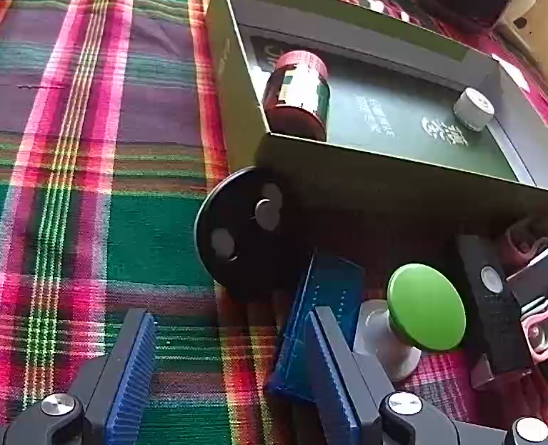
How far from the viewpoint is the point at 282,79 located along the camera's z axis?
0.597ft

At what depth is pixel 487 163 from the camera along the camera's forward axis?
0.27 m

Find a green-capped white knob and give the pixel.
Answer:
(424,307)

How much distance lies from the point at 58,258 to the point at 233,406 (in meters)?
0.07

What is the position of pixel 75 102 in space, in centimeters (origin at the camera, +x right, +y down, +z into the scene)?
(-8.7, -5.3, 17.5)

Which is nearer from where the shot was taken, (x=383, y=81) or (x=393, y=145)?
(x=393, y=145)

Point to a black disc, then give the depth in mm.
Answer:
(238, 246), 144 mm

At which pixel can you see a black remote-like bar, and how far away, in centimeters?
(492,314), 16.2 centimeters

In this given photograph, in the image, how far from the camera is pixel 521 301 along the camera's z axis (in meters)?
0.19

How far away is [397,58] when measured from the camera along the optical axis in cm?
29.9

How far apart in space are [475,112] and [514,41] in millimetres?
387

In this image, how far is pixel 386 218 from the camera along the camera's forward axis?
201 mm

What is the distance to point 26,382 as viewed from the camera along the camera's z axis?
4.20 inches

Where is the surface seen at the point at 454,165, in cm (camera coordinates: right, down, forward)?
(11.1, -3.4, 25.2)

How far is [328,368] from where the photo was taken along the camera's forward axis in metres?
0.10

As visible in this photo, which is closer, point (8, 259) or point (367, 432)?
point (367, 432)

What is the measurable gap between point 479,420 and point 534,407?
0.04 meters

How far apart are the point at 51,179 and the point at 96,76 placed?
6.7cm

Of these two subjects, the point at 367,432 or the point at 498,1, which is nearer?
the point at 367,432

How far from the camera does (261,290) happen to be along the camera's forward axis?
14.7 centimetres
